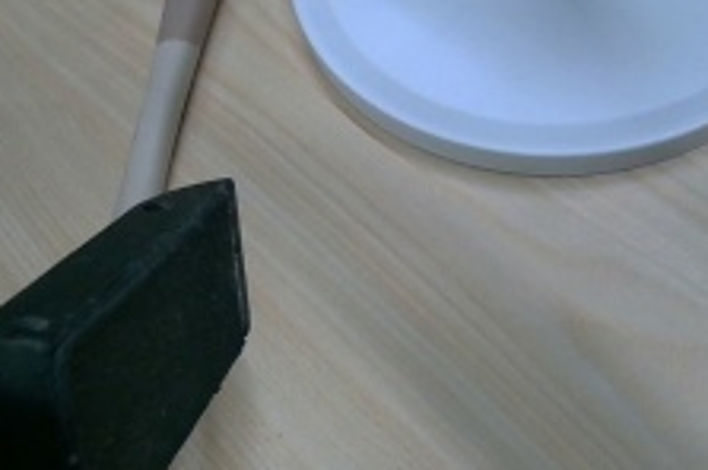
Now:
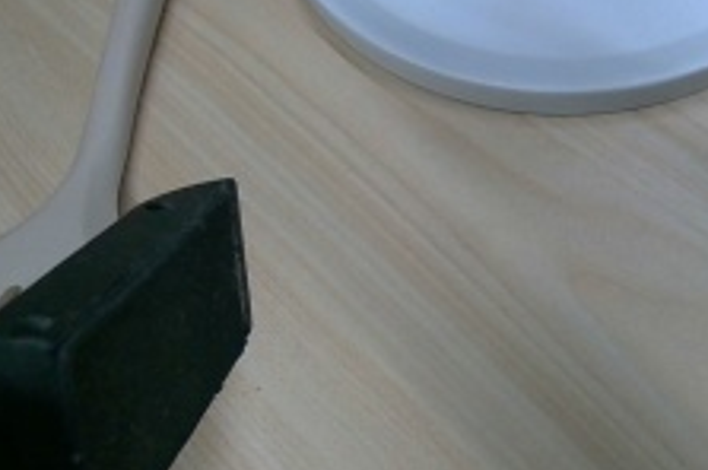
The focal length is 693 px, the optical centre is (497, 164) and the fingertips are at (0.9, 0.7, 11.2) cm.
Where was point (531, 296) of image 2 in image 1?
[533, 344]
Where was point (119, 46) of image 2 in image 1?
[151, 116]
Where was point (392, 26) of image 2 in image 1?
[401, 96]
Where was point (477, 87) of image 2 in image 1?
[479, 151]
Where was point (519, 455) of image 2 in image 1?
out of view
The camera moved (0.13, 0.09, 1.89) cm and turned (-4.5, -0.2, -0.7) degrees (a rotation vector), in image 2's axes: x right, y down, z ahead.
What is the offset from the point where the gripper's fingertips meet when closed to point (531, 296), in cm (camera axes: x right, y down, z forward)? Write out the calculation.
In image 1: (533, 344)
Lens distortion: small
With the camera's turn undone = (533, 344) rotated by (4.5, 0.2, 0.7) degrees = (533, 287)
Disparity in y = 287 − 296 = -9 px, too small to triangulate
Depth ≈ 18.6 cm
Right of the camera = (x − centre x) × depth ÷ focal length = (531 − 497) × 18.6 ÷ 693 = 0.9 cm
Down from the camera = (y − centre y) × depth ÷ focal length = (296 − 164) × 18.6 ÷ 693 = 3.5 cm
Offset = (right, down, depth) − fingertips = (0.9, 3.5, 18.6) − (0.9, 0.7, 11.2) = (0.0, 2.8, 7.4) cm
Would the fingertips close on that exact spot? no
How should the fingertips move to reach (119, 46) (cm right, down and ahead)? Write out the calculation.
In image 1: (151, 116)
Lens distortion: small
With the camera's turn undone = (151, 116) rotated by (4.5, 0.2, 0.7) degrees = (152, 57)
Disparity in x = 152 − 119 = 33 px
Pixels from centre = 152 − 497 = -345 px
Depth = (focal length × move right − pixels from centre × move ahead) ÷ disparity = (693 × 0.13 − (-345) × 1.89) ÷ 33 = (90.09 − (-652.05)) ÷ 33 = 742.14 ÷ 33 = 22.5 cm
Right of the camera = (x − centre x) × depth ÷ focal length = (119 − 497) × 22.5 ÷ 693 = -12.3 cm
Down from the camera = (y − centre y) × depth ÷ focal length = (46 − 164) × 22.5 ÷ 693 = -3.8 cm
Offset = (right, down, depth) − fingertips = (-12.3, -3.8, 22.5) − (0.9, 0.7, 11.2) = (-13.2, -4.5, 11.3) cm
Would the fingertips close on that exact spot? no
